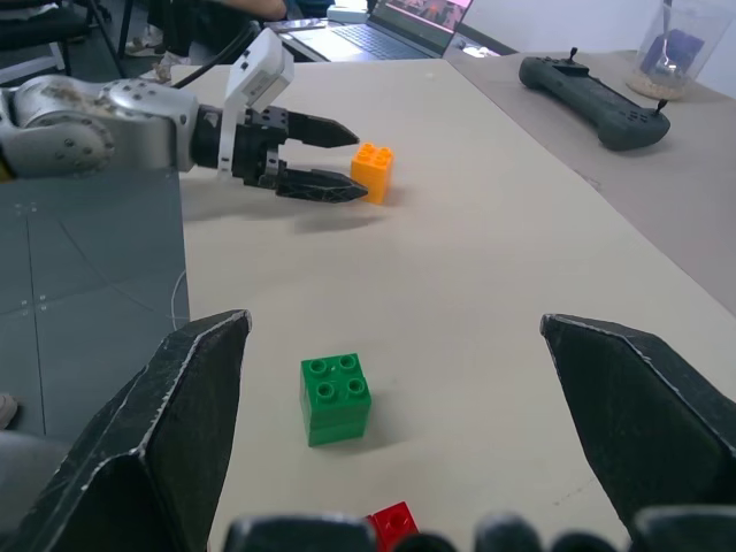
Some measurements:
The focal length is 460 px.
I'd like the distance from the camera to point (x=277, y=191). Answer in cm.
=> Around 36.4 cm
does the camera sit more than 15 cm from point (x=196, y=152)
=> Yes
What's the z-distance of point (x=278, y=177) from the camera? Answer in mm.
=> Around 352 mm
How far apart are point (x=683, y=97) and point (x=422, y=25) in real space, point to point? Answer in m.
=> Around 0.658 m
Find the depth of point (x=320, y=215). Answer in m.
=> Around 0.384 m
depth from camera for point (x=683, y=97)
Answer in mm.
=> Around 671 mm
